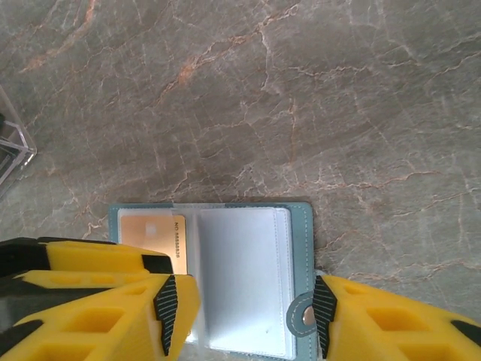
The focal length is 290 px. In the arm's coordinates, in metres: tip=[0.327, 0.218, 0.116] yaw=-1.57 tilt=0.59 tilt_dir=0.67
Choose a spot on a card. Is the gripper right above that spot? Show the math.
Card: at (159, 233)
Where the gripper would land: (303, 235)
Gap right in the image ≈ -0.102 m
Gap up in the image ≈ -0.005 m
Image right, in the arm's axes = (cos(yaw), sin(yaw)) = (cos(-1.57), sin(-1.57)) = (0.001, -1.000)
Image up, in the arm's axes = (-sin(yaw), cos(yaw)) = (1.000, 0.001)
Move = gap right · image right + gap up · image up = -0.102 · (0.001, -1.000) + (-0.005) · (1.000, 0.001) = (-0.005, 0.102) m
Target = tip + move = (0.327, 0.218) + (-0.005, 0.102) = (0.322, 0.320) m
Distance to move = √((-0.005)² + 0.102²) = 0.102 m
Lined up (within 0.02 m)? 0.102 ≥ 0.02, so no
